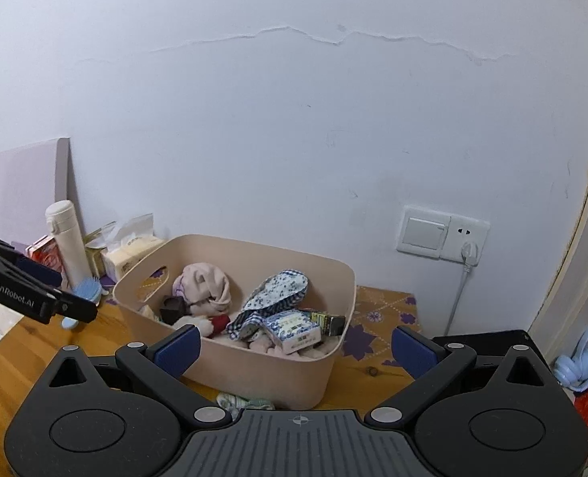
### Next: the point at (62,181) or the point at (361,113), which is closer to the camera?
point at (361,113)

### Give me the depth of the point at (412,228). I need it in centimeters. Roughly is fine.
49

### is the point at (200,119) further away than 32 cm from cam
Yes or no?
Yes

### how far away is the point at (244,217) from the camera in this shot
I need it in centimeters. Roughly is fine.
56

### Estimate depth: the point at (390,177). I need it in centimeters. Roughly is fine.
47

